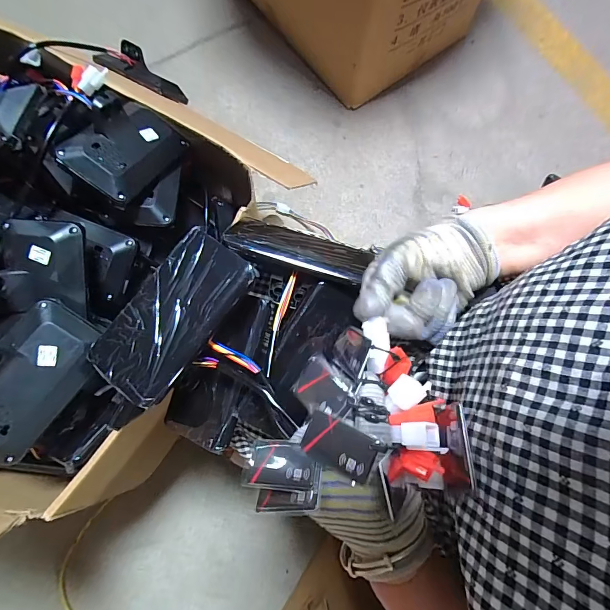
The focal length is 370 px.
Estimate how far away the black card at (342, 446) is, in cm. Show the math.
Edge pixels: (306, 427), (374, 464)
Actual size ≈ 5.2 cm
Size in the image = √((374 − 306)² + (464 − 427)²) = 77 px
Distance from the camera = focal length × actual size / size in the image = 370 × 5.2 / 77 = 25.0 cm
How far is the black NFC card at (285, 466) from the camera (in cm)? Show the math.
Edge pixels: (246, 463), (320, 471)
Actual size ≈ 5.3 cm
Size in the image = √((320 − 246)² + (471 − 463)²) = 74 px
Distance from the camera = focal length × actual size / size in the image = 370 × 5.3 / 74 = 26.5 cm
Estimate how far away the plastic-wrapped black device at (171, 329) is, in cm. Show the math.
Edge pixels: (225, 245), (112, 388)
Actual size ≈ 17.1 cm
Size in the image = √((225 − 112)² + (388 − 245)²) = 182 px
Distance from the camera = focal length × actual size / size in the image = 370 × 17.1 / 182 = 34.8 cm
